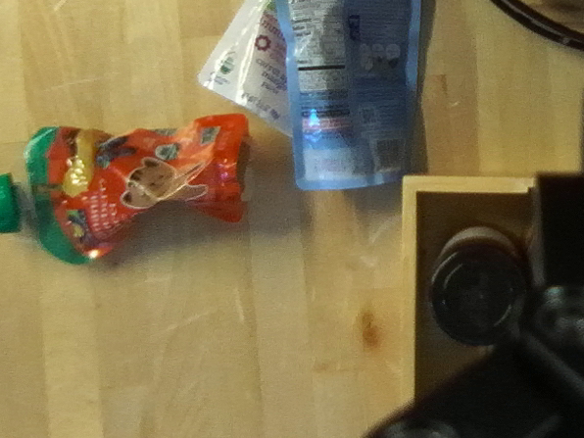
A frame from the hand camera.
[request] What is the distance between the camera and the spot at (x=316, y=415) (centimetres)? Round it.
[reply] 58 centimetres
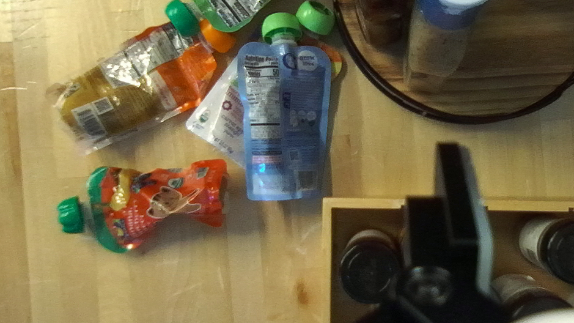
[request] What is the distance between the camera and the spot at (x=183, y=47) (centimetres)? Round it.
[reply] 57 centimetres
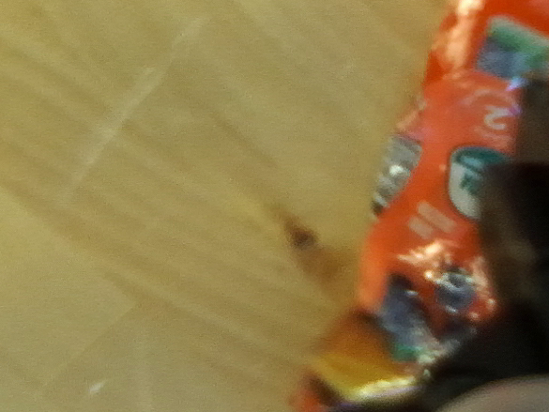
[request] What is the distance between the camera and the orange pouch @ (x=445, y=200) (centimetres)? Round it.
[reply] 17 centimetres
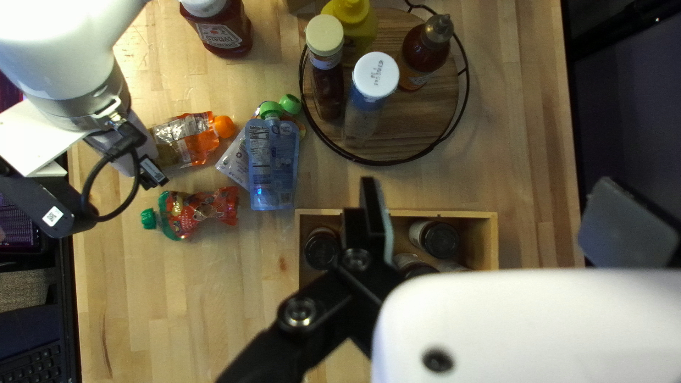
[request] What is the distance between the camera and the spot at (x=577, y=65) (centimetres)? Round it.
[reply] 78 centimetres
